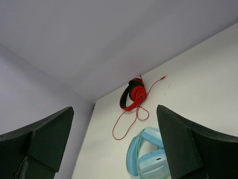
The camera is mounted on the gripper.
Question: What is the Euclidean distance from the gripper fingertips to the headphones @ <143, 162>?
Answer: 0.363 metres

